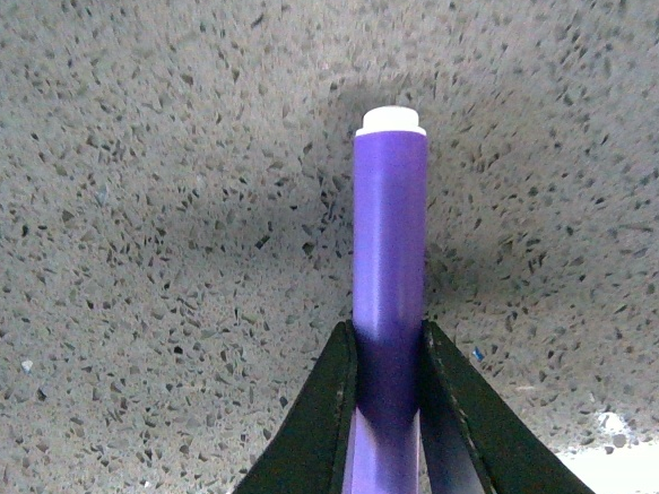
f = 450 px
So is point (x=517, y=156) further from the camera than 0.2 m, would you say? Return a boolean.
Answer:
false
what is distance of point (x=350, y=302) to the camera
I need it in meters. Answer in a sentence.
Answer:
From where the picture was taken, point (x=350, y=302) is about 0.107 m away.
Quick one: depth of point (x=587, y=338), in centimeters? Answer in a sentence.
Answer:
The camera sees point (x=587, y=338) at a depth of 10.5 cm.
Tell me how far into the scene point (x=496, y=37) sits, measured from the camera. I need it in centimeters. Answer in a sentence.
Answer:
The range from the camera to point (x=496, y=37) is 10.3 cm.
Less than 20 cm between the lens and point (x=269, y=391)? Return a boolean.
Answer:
true
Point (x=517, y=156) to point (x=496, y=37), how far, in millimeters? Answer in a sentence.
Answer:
From point (x=517, y=156) to point (x=496, y=37) it is 28 mm.
